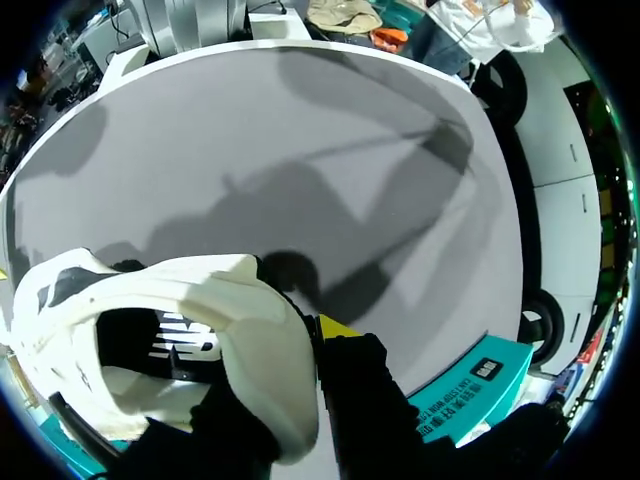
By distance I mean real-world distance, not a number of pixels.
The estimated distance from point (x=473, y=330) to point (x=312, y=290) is 35.4 cm.
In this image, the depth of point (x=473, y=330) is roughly 30.4 cm.
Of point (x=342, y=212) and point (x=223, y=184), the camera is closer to point (x=223, y=184).
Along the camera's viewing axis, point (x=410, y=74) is 30.8 cm out.
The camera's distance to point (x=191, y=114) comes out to 20.1 cm.
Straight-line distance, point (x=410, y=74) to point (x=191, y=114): 41.8 cm.
